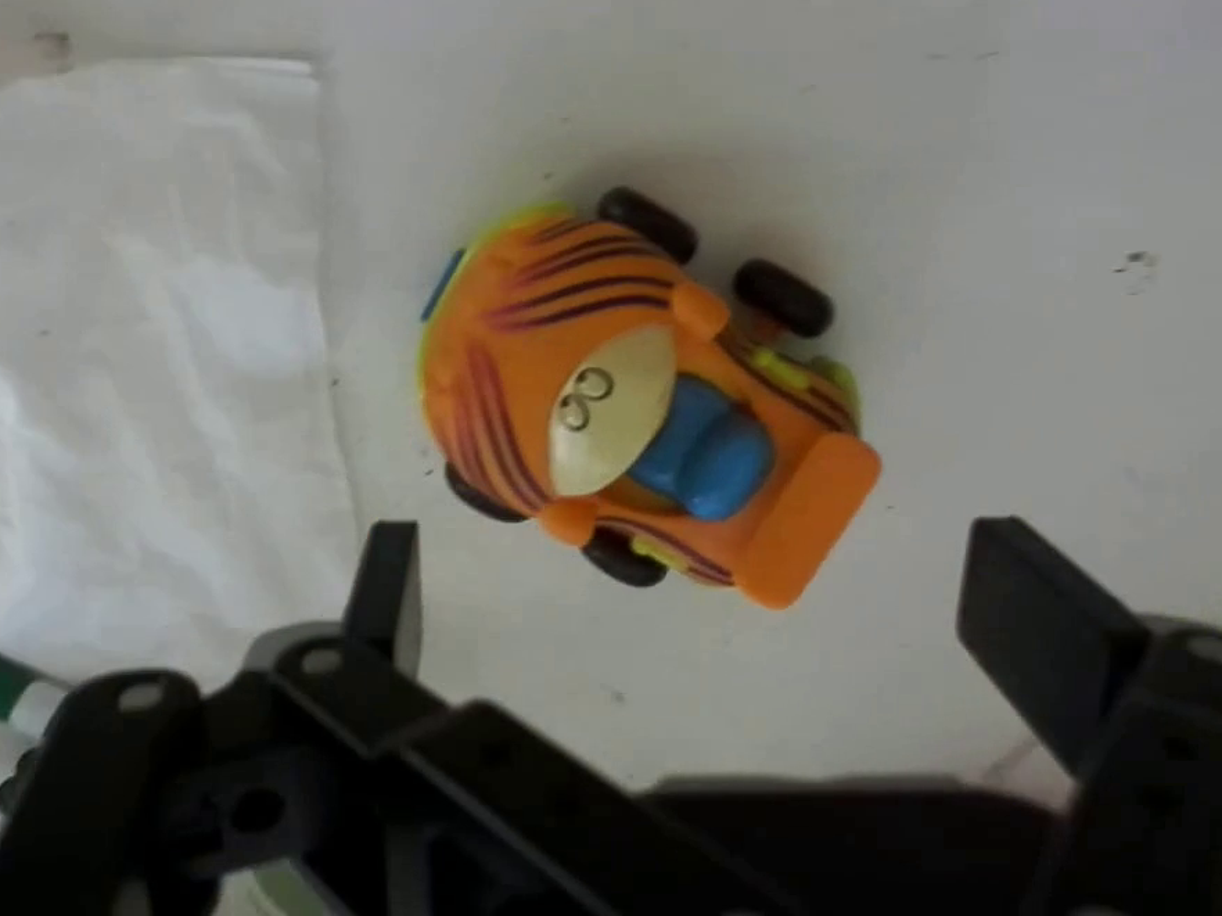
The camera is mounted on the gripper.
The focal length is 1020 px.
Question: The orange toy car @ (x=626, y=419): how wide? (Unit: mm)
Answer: roughly 69 mm

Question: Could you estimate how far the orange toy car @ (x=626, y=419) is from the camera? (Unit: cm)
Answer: 23.4 cm.

